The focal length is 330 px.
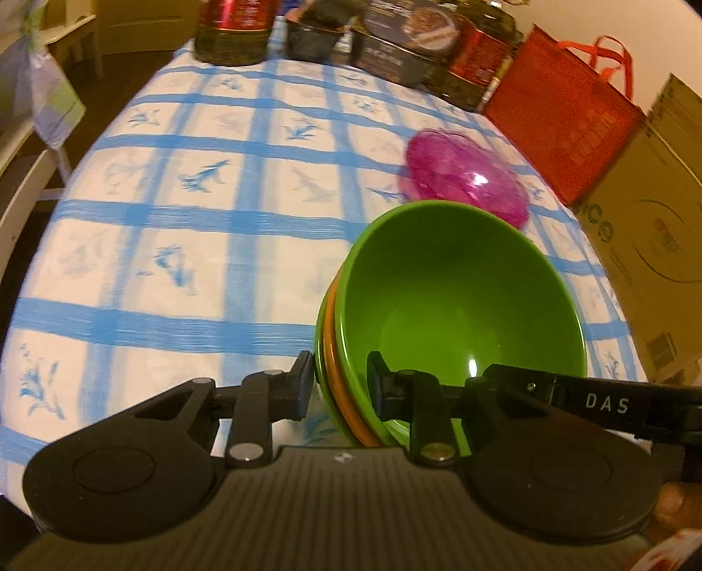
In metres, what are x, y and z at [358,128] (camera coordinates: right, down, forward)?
(0.023, -0.220, 0.445)

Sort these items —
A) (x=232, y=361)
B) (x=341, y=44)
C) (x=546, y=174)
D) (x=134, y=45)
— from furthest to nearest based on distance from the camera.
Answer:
(x=134, y=45) > (x=341, y=44) > (x=546, y=174) > (x=232, y=361)

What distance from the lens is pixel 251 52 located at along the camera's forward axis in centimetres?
47.9

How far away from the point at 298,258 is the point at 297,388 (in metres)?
0.199

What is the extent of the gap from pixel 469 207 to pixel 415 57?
21.98 inches

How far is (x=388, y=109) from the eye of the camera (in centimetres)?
51.7

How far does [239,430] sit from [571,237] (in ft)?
2.001

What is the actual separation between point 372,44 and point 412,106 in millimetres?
169

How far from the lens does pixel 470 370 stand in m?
0.189

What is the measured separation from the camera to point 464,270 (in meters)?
0.193

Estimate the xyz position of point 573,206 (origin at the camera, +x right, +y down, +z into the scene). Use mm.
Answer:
(497, -155, 565)

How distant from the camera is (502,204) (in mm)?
377

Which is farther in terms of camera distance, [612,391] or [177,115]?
[177,115]

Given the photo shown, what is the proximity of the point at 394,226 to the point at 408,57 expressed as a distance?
22.77 inches

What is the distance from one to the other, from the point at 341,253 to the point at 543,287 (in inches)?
7.33

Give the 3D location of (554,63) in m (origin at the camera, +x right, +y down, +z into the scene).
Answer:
(0.443, -0.449, 0.463)

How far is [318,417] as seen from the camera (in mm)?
222

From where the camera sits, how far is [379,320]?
18.6 centimetres

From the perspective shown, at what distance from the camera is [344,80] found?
0.542m

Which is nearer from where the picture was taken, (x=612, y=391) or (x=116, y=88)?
(x=612, y=391)

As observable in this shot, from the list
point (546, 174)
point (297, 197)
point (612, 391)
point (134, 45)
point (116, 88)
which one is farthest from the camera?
point (134, 45)

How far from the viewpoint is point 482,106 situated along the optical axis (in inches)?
26.94

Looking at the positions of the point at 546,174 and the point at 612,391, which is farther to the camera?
the point at 546,174
